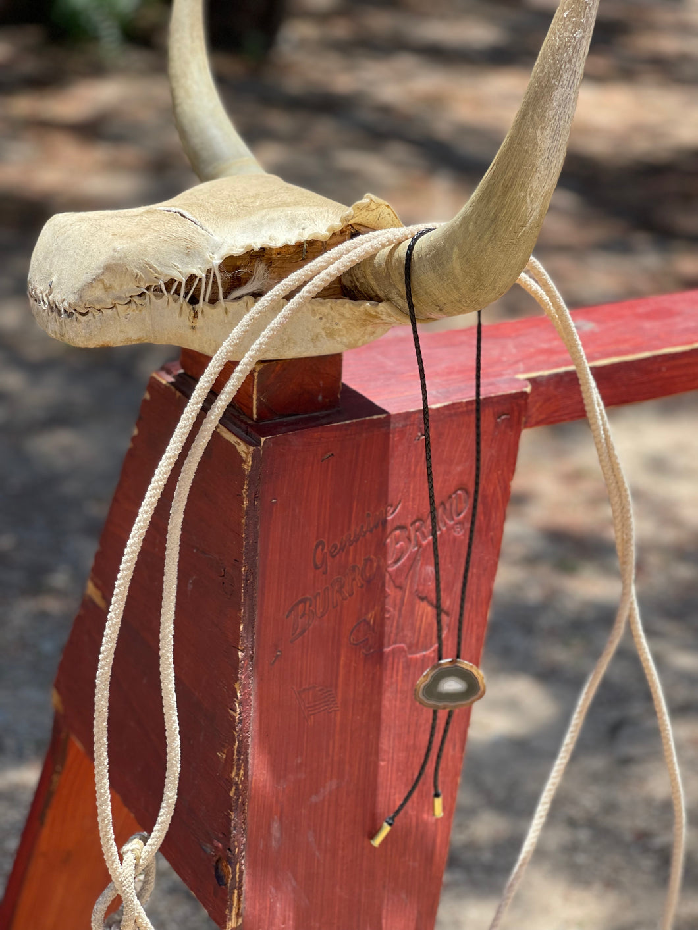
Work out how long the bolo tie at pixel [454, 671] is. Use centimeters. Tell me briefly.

46 centimetres, roughly.

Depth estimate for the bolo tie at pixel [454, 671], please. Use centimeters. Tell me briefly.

I'd estimate 127 centimetres.

